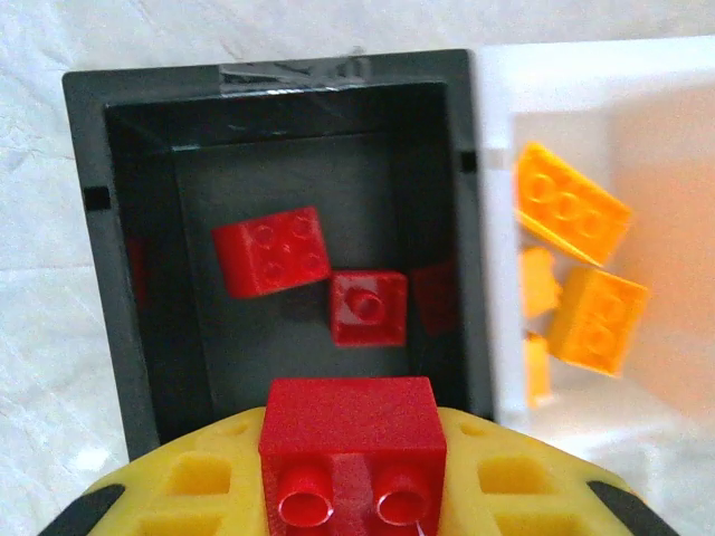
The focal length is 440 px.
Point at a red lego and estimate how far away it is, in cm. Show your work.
Pixel: (350, 430)
Edge pixels: (260, 456), (445, 456)
Span in the image = 445 - 260 = 185 px
Real span: about 2.9 cm
Depth = focal length * real span / span in the image = 440 * 2.9 / 185 = 6.9 cm
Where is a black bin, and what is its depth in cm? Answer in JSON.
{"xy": [123, 279], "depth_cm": 12.7}
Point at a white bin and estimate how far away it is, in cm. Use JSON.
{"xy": [670, 156], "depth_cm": 19.5}
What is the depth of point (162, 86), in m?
0.122
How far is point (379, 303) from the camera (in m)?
0.194
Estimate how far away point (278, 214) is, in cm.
18.4
